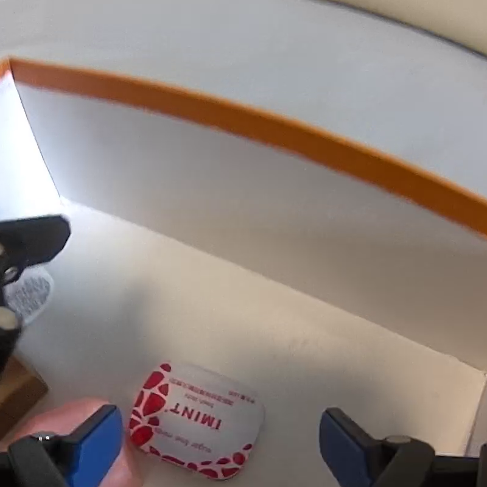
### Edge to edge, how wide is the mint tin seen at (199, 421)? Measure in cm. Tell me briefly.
About 6.1 cm.

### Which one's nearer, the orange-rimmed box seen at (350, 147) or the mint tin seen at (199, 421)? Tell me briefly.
Closer: the orange-rimmed box

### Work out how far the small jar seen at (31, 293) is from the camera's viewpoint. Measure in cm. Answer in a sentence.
The small jar seen at (31, 293) sits about 25.4 cm away.

